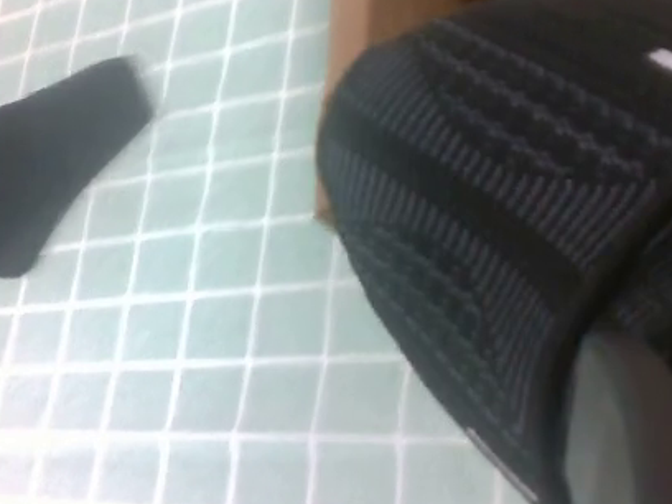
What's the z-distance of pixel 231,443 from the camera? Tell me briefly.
From the lens, pixel 231,443 is about 54.6 cm away.
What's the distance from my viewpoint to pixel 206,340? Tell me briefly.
The range from the camera to pixel 206,340 is 58.0 cm.
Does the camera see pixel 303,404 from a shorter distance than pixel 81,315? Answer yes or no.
yes
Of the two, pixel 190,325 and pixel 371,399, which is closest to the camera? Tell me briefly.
Weighing pixel 190,325 against pixel 371,399 for camera distance, the nearer is pixel 371,399.
